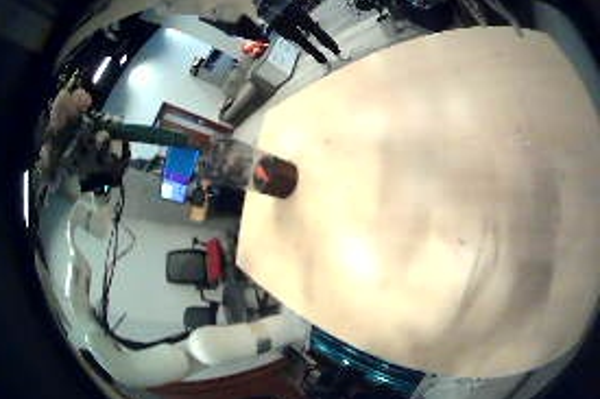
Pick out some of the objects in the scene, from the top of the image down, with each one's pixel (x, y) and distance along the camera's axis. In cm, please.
- clear plastic bottle: [230, 162]; 34.1 cm
- computer monitor: [180, 164]; 136.2 cm
- red chair: [201, 264]; 163.5 cm

